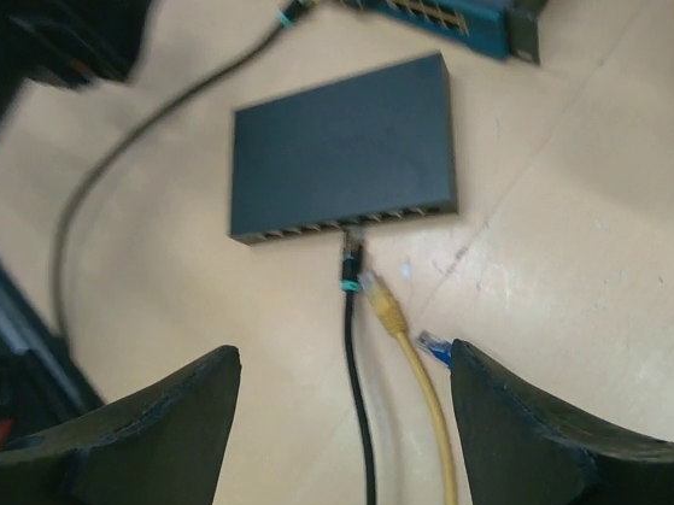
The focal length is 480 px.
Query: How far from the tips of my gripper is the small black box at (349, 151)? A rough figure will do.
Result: ~19 cm.
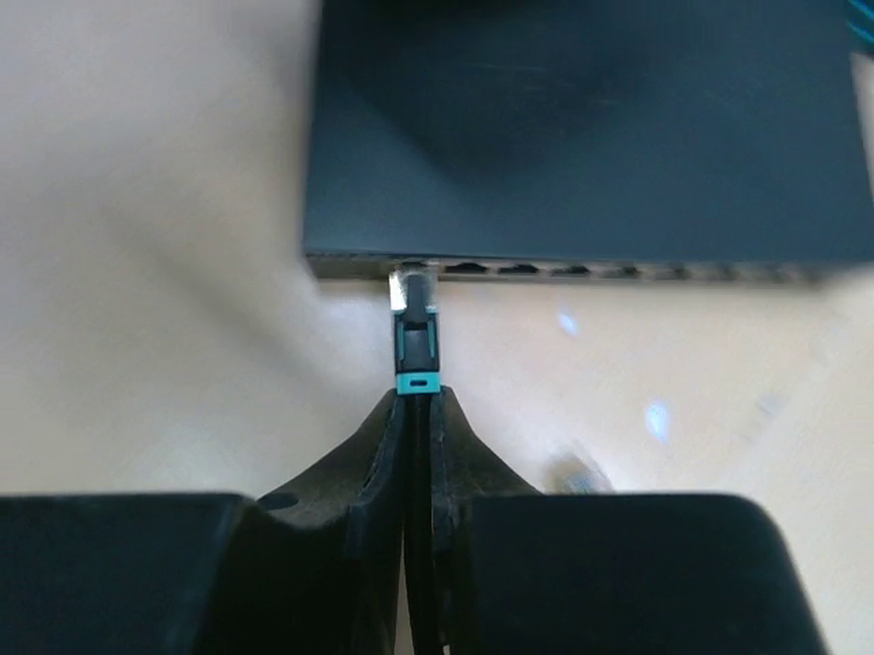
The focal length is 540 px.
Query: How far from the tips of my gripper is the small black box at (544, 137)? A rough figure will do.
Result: ~8 cm.
